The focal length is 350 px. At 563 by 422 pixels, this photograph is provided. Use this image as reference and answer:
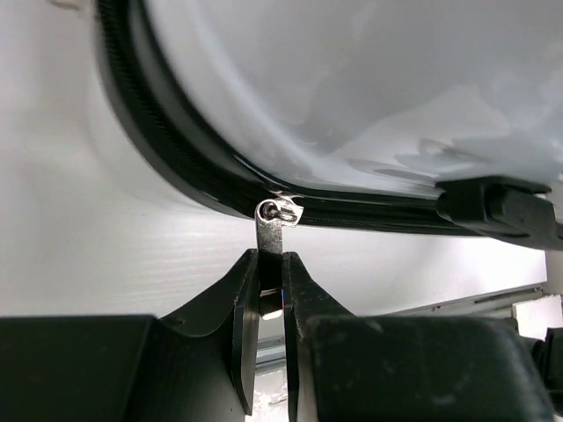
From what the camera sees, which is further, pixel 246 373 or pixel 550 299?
pixel 550 299

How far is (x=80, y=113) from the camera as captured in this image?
192 millimetres

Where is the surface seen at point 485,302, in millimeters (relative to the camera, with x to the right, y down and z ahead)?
(267, 116, 453)

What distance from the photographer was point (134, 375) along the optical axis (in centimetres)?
3.0

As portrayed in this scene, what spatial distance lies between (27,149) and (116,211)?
53mm

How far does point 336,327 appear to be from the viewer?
0.033 meters

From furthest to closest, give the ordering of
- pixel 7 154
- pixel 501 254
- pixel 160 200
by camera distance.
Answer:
pixel 501 254, pixel 160 200, pixel 7 154

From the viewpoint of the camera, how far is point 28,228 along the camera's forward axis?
0.175 m

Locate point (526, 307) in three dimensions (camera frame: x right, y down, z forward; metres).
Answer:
(0.368, 0.139, 0.516)

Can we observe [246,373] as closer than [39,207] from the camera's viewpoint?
Yes

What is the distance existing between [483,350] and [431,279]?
38.3cm

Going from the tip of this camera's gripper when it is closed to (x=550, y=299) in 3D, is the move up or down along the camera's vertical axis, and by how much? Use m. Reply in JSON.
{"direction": "down", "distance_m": 0.123}

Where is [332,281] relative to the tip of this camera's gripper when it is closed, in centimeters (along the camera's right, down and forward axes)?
(4.8, 4.0, 14.5)

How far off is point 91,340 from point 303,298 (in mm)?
61

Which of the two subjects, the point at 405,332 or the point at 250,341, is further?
the point at 250,341

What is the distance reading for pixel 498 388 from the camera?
29 millimetres

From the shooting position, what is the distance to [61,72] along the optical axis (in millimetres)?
187

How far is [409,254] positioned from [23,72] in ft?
1.128

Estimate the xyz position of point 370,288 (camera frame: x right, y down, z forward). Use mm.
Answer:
(81, 68, 322)

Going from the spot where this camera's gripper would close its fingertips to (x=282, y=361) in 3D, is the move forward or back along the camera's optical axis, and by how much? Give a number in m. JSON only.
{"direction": "back", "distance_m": 0.100}

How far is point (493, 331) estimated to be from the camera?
0.033 meters

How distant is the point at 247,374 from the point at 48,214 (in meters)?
0.159

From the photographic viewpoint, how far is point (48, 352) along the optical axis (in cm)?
3.1

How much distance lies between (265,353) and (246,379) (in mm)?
44

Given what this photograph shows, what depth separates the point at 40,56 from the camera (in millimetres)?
183

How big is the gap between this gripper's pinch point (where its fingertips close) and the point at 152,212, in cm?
9.9

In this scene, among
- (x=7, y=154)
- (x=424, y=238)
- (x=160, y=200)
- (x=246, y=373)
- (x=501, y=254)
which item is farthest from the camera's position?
(x=501, y=254)
